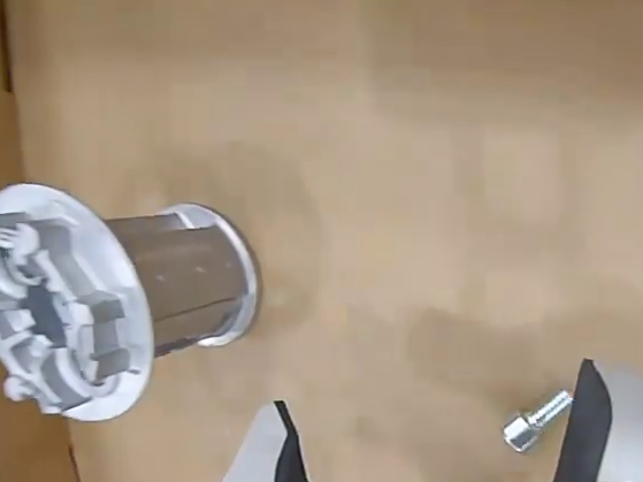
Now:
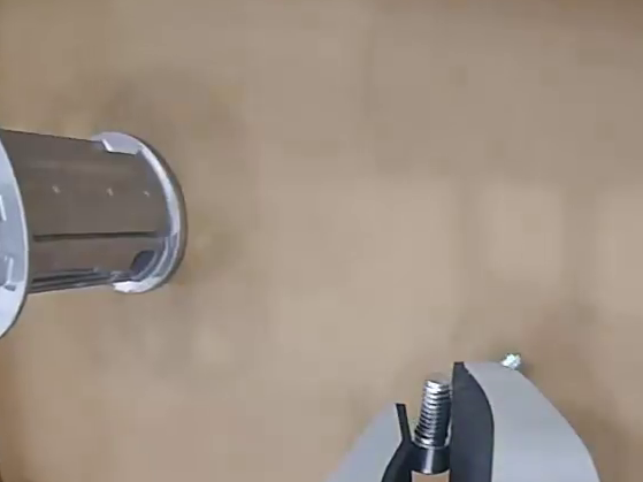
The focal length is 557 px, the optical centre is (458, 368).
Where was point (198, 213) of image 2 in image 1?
[273, 275]
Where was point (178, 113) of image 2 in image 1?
[245, 183]
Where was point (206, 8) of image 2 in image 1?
[267, 89]
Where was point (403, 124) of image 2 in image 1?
[458, 193]
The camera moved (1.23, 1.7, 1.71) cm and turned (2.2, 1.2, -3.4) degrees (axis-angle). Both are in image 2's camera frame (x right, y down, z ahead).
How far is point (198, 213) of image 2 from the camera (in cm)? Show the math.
Same point in image 1: (273, 275)
Lens distortion: small
With the camera's turn undone = (273, 275) rotated by (-2.2, -1.2, 3.4) degrees = (266, 285)
Disparity in y = 285 − 213 = 72 px
Pixels from centre = 285 − 368 = -83 px
Depth = (focal length × move down − pixels from centre × move ahead) ÷ disparity = (557 × 1.7 − (-83) × 1.71) ÷ 72 = (946.9 − (-141.93)) ÷ 72 = 1088.83 ÷ 72 = 15.1 cm
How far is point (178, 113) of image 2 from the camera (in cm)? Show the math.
Same point in image 1: (245, 183)
Lens distortion: too large to triangulate
Depth by eye ≈ 14.8 cm
